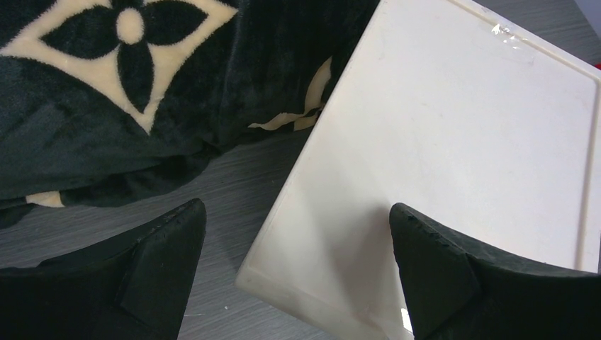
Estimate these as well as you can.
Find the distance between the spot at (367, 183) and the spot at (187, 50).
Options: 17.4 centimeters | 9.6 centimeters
17.4 centimeters
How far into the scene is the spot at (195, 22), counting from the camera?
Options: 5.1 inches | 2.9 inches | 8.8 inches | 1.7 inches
8.8 inches
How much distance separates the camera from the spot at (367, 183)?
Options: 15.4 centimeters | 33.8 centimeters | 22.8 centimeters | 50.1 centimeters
15.4 centimeters
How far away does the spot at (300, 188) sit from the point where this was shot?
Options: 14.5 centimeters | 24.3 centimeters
14.5 centimeters
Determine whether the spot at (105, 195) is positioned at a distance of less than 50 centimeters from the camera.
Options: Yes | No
Yes
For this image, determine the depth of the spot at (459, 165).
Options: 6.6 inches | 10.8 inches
6.6 inches
